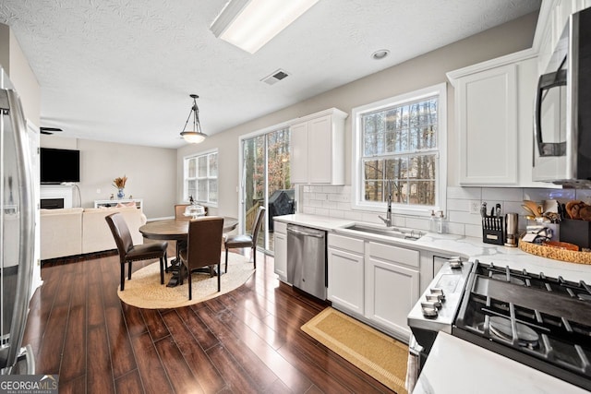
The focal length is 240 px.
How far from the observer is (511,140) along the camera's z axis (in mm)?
1685

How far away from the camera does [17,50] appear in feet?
7.38

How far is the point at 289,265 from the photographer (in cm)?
299

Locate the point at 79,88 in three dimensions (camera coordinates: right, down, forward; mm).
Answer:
(-2983, -1507, 3289)

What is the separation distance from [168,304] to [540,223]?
3.49m

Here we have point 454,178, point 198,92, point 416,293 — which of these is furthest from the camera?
point 198,92

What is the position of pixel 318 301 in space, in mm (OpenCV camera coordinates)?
(260, 1197, 2729)

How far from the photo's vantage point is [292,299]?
278cm

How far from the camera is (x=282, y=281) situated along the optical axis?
3.23 meters

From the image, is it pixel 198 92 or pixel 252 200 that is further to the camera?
pixel 252 200

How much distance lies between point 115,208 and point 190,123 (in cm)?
227

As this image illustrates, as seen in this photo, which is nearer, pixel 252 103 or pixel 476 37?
pixel 476 37

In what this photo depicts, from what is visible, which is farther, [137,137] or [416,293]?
[137,137]

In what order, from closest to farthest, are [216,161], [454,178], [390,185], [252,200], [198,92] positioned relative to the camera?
[454,178] < [390,185] < [198,92] < [252,200] < [216,161]

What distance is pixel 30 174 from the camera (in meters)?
0.89

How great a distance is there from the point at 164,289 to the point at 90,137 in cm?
621

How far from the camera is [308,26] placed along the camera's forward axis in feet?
6.59

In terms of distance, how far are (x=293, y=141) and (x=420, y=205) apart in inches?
73.0

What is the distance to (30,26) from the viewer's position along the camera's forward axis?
2025mm

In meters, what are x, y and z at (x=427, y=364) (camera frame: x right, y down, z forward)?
(0.34, 0.43, 0.62)

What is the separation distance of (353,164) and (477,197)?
133 centimetres

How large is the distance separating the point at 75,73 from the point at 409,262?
4.20 metres

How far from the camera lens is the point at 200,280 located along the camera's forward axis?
10.9 ft
